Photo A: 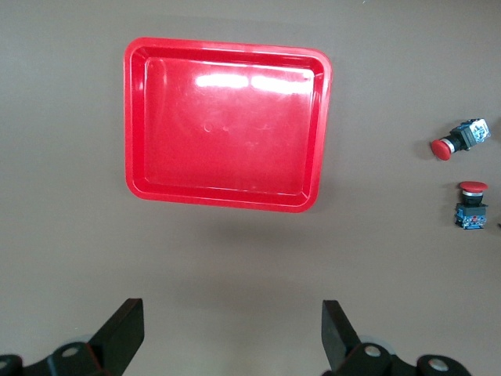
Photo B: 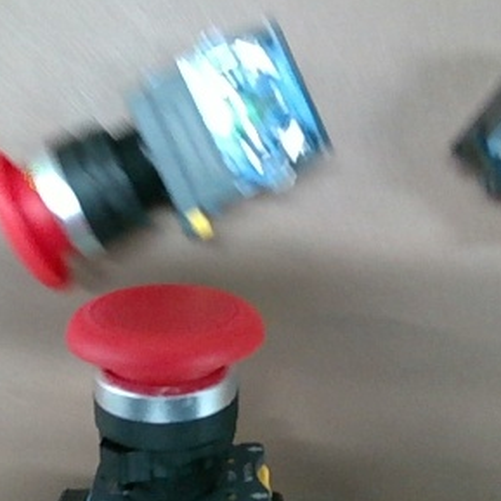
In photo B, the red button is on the left.
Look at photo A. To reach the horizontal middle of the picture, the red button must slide left.
